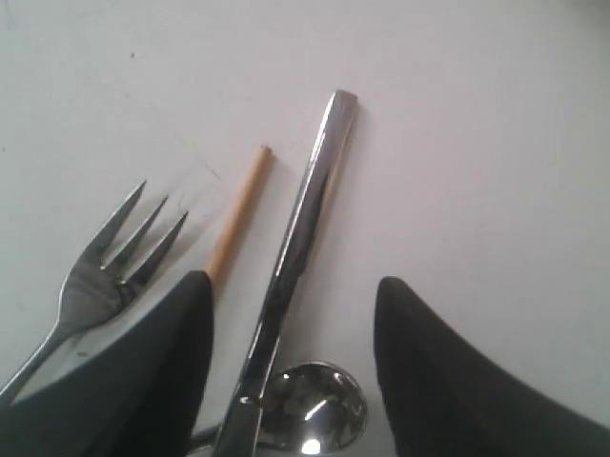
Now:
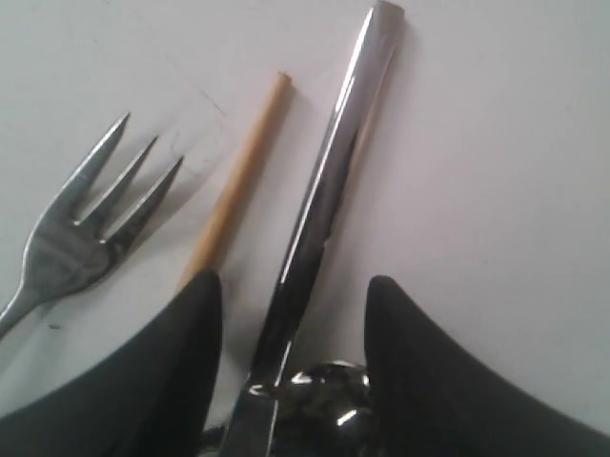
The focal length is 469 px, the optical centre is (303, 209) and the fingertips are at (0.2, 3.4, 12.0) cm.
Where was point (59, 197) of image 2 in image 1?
[89, 246]
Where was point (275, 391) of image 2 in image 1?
[260, 401]
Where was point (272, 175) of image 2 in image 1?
[258, 225]
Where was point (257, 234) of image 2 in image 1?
[248, 273]
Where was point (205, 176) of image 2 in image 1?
[205, 227]
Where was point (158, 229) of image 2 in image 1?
[168, 271]
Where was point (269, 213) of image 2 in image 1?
[256, 255]
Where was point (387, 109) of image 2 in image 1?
[348, 171]
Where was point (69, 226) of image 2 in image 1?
[96, 269]
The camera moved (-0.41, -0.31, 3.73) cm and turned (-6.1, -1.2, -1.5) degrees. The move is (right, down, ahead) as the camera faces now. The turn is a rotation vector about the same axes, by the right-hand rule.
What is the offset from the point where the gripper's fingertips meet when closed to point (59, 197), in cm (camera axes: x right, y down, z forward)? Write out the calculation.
In image 1: (89, 246)
Lens distortion: small
With the camera's turn undone = (89, 246) rotated by (6.1, 1.2, 1.5) degrees = (101, 190)
Shift in x = 101 − 59 = 42 px
Pixels from centre = 101 − 303 = -202 px
Depth = (focal length × move right − pixels from centre × move ahead) / shift = (469 × (-0.41) − (-202) × 3.73) / 42 = (-192.29 − (-753.46)) / 42 = 561.17 / 42 = 13.4 cm
Right of the camera = (x − centre x) × depth / focal length = (59 − 303) × 13.4 / 469 = -7.0 cm
Down from the camera = (y − centre y) × depth / focal length = (197 − 209) × 13.4 / 469 = -0.3 cm
From the fingertips = (right, down, depth) − fingertips = (-7.0, -0.3, 13.4) − (0.2, 3.4, 12.0) = (-7.2, -3.7, 1.4) cm
Between the fingers? no
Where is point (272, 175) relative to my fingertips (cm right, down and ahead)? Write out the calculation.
In image 1: (258, 225)
Lens distortion: small
With the camera's turn undone = (258, 225) rotated by (6.1, 1.2, 1.5) degrees = (268, 174)
Shift in x = 268 − 272 = -4 px, too small to triangulate
Depth ≈ 14.1 cm
Right of the camera = (x − centre x) × depth / focal length = (272 − 303) × 14.1 / 469 = -0.9 cm
Down from the camera = (y − centre y) × depth / focal length = (175 − 209) × 14.1 / 469 = -1.0 cm
From the fingertips = (right, down, depth) − fingertips = (-0.9, -1.0, 14.1) − (0.2, 3.4, 12.0) = (-1.1, -4.4, 2.1) cm
Between the fingers? no
